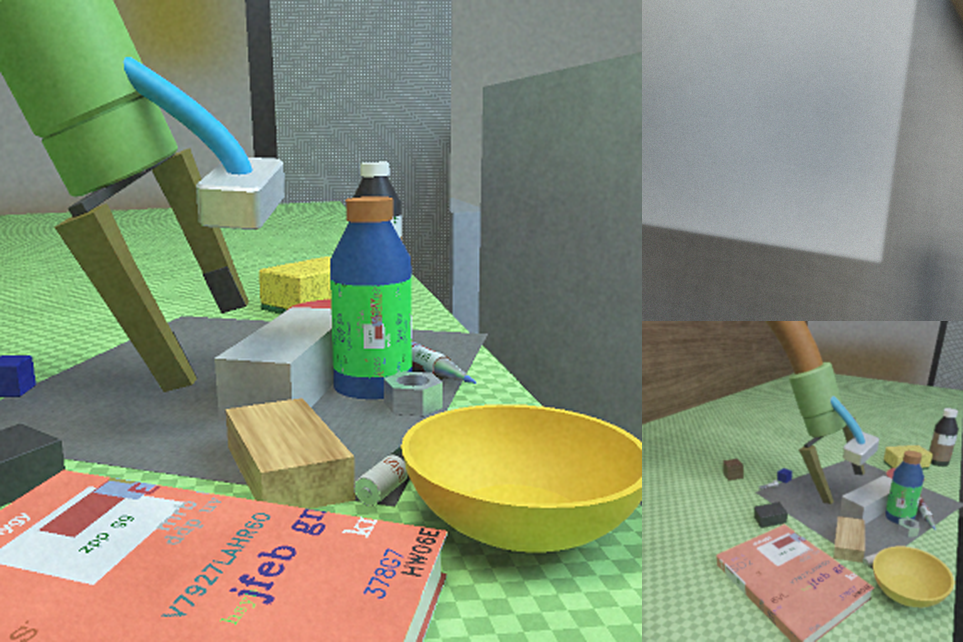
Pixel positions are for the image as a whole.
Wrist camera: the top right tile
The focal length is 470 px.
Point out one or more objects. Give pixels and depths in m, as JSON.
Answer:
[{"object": "block", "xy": [690, 100], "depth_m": 0.088}]

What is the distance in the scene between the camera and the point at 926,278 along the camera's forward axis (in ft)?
0.402

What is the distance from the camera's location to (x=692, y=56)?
0.286 feet

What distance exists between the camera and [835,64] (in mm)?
84

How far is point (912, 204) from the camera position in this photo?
0.400 feet

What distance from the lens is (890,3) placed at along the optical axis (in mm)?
82

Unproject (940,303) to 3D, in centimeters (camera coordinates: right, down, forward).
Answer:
(3.5, 3.7, 12.2)

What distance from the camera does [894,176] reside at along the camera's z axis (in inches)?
4.81

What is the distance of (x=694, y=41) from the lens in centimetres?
8.7

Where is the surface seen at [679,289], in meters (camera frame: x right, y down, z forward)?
(-0.036, 0.038, 0.133)

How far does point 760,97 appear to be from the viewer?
8.6 cm
